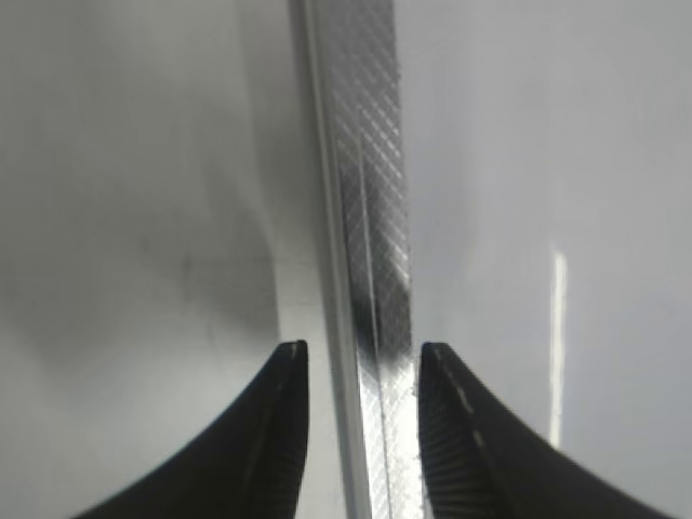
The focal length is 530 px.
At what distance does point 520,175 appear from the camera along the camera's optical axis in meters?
0.134

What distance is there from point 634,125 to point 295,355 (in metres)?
0.106

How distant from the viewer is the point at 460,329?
0.141 m

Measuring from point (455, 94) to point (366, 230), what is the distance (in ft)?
0.124

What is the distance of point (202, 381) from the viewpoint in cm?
12.7

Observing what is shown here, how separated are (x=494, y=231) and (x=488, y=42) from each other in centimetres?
4.6

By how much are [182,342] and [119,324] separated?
0.014m

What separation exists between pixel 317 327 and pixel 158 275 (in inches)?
1.56

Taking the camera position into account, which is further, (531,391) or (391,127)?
(531,391)

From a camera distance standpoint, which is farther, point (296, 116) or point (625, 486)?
point (625, 486)

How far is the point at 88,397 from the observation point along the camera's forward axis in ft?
0.392

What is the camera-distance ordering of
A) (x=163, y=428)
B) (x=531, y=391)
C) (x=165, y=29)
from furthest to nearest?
(x=531, y=391) > (x=163, y=428) > (x=165, y=29)

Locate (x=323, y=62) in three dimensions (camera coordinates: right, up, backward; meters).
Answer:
(-0.005, 0.038, -0.112)

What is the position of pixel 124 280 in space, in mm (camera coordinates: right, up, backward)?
(-48, -8, -116)

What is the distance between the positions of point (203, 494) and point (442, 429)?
4.5 centimetres

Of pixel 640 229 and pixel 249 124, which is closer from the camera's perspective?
pixel 249 124

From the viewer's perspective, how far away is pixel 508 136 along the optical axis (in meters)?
0.130

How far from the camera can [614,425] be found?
16.8 centimetres

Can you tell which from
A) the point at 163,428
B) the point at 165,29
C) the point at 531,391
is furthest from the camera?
the point at 531,391

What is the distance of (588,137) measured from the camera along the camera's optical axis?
0.450ft

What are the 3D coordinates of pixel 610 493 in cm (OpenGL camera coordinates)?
(3.2, -3.1, -6.5)

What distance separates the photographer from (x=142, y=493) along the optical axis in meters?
0.066

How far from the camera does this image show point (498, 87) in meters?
0.126
